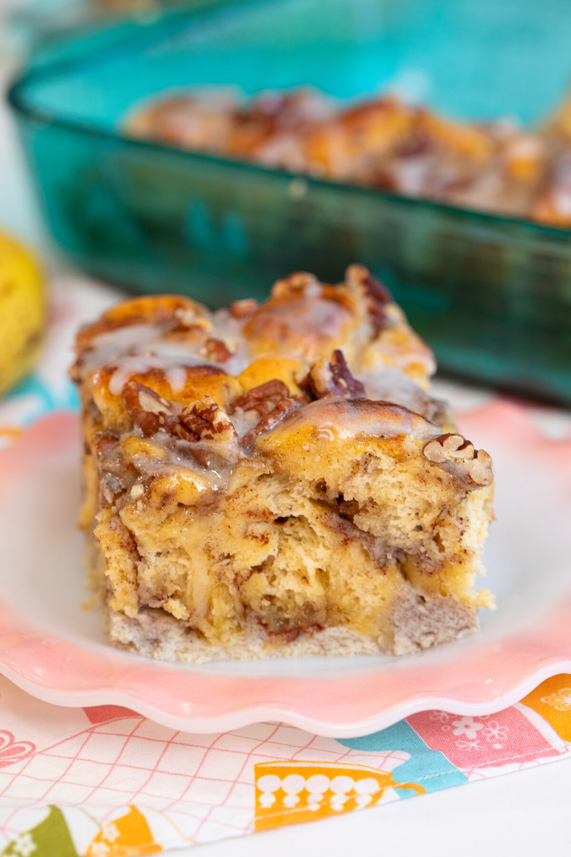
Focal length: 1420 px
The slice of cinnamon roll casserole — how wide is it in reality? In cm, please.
8.7 centimetres

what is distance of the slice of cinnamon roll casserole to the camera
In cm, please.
28.7 centimetres

